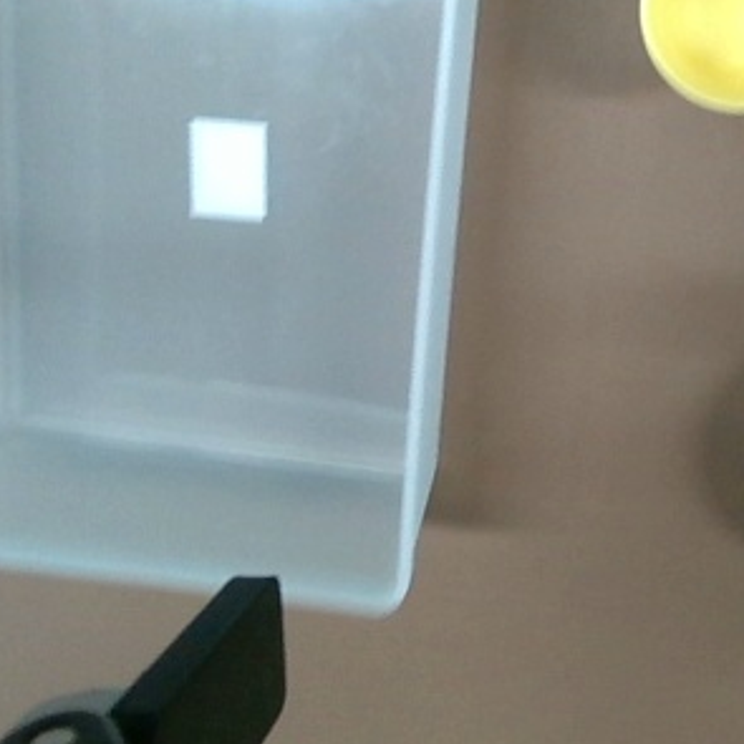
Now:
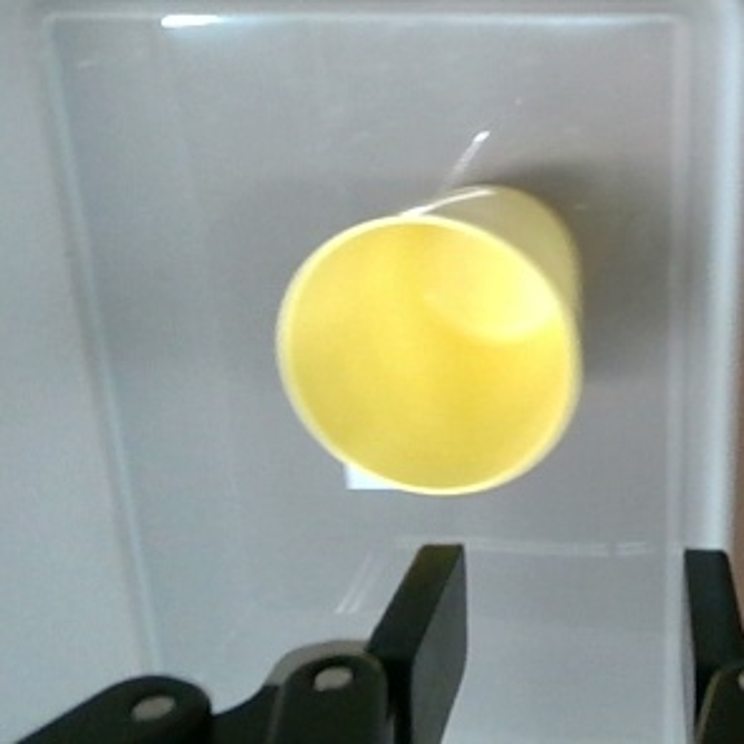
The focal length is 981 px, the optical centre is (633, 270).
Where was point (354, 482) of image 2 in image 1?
[195, 209]
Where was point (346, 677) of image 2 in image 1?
on the gripper
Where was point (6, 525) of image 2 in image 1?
out of view
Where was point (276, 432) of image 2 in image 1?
[139, 162]
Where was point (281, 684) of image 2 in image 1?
on the gripper
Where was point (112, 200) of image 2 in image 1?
out of view
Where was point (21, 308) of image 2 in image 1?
out of view
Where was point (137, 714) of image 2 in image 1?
on the gripper
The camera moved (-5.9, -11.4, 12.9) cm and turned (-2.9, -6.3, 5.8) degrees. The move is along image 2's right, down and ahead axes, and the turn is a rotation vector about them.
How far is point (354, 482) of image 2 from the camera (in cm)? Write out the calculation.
Match in image 1: (195, 209)
Lens distortion: small
Corrected for the turn = (195, 209) rotated by (2.9, 6.3, -5.8) degrees = (311, 200)
Parallax in y = 200 − 482 = -282 px
Pixels from centre = 200 − 270 = -70 px
Depth = (focal length × move down − pixels from centre × move ahead) ÷ parallax = (981 × (-11.4) − (-70) × 12.9) ÷ (-282) = (-11183.4 − (-903)) ÷ (-282) = -10280.4 ÷ (-282) = 36.5 cm
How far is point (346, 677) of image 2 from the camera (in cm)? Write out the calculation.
Match in image 1: it moves with the camera, so can't triangulate
Depth by eye ≈ 11.7 cm
